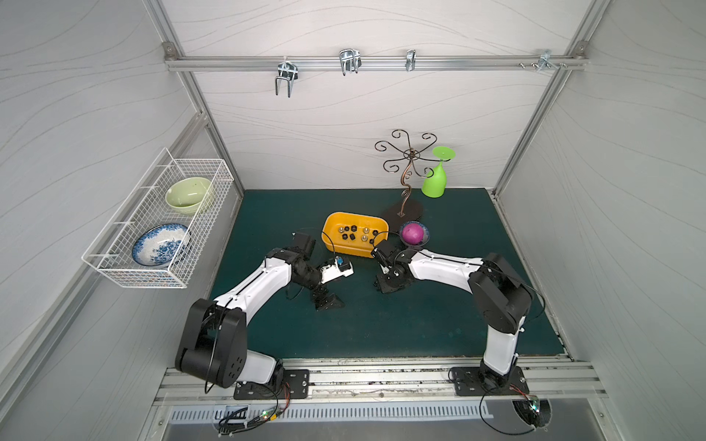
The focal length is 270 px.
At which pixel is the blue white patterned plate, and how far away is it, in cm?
(163, 245), 65.5 cm
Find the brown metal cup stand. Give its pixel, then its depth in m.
(412, 156), 0.903 m
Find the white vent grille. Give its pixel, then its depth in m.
(389, 412), 0.715 m
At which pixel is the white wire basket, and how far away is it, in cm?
(153, 240), 64.4 cm
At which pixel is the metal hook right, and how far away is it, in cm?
(544, 61), 78.4 cm
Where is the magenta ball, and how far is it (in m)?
(412, 233), 1.004 m
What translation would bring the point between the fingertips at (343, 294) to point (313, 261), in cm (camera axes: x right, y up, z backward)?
-7.7, 11.4, 7.3
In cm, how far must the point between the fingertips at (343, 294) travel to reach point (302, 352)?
21.1
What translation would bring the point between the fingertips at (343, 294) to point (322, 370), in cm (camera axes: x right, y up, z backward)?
-5.9, -21.1, 3.3
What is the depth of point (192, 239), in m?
0.63
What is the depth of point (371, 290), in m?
0.94
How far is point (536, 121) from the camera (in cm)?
97.3
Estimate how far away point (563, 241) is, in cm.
79.0
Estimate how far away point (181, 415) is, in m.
0.71
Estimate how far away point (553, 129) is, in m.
0.93
